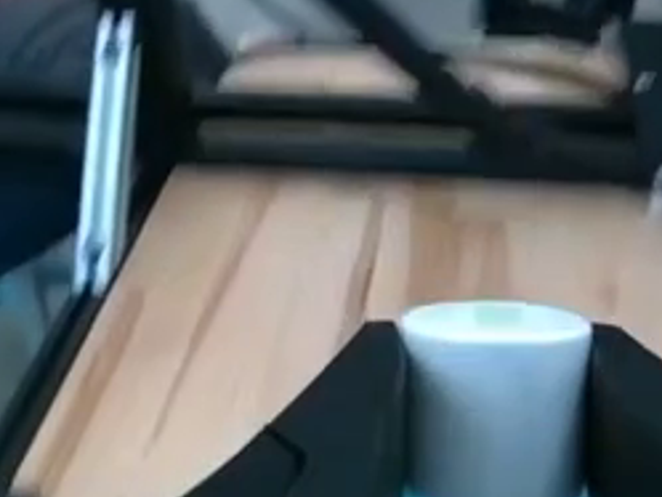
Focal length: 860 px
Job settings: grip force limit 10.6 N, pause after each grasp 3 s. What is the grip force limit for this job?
The grip force limit is 10.6 N.
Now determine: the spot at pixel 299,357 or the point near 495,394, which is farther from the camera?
The more distant is the spot at pixel 299,357.
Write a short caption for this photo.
A black gripper holding a white cylinder over a wooden surface.
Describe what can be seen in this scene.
A gripper with black fingers holds a white cylindrical object above a light wooden surface with darker grain streaks. Dark bars run behind the wood, and a shiny metal strip stands on the left. The background is blurry.
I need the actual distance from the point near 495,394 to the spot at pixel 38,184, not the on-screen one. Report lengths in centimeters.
55.3 centimeters
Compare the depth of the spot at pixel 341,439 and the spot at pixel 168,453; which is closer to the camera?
That would be the spot at pixel 341,439.
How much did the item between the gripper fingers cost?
The photo doesn't show what it cost, so I can't tell.
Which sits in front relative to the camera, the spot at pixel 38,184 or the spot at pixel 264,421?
The spot at pixel 264,421 is closer to the camera.
